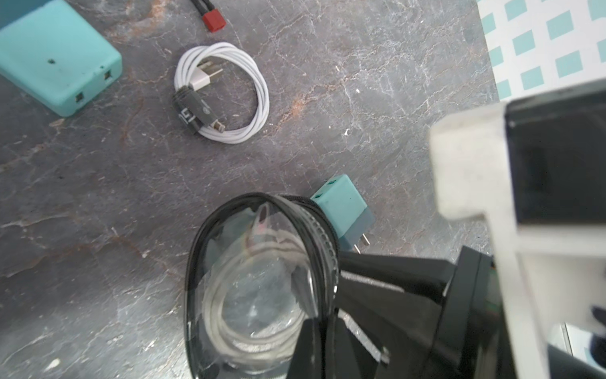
Query: Work out how far the point at (x=31, y=307) is from the camera's viewpoint. Reply in plain English.
Result: Around 14 cm.
Query: What is the true 3D distance from the point at (x=555, y=80) to the point at (x=246, y=168)? Reply in plain English.
Result: The distance is about 53 cm.
Query: Can you tell how far the point at (x=547, y=10) is from the camera? Reply in plain English.
Result: 41 cm from the camera.
Query: Estimate how far from the lens the point at (x=268, y=64) is. Reply in plain English.
Result: 22 cm, roughly.
Query: Compare the point at (x=381, y=196) with the point at (x=246, y=168): which one is closer to the camera? Reply in plain English.
Result: That would be the point at (x=246, y=168).
Query: Using depth, how far is the point at (x=268, y=64) from the point at (x=547, y=10)? Reply in plain English.
Result: Close to 50 cm.
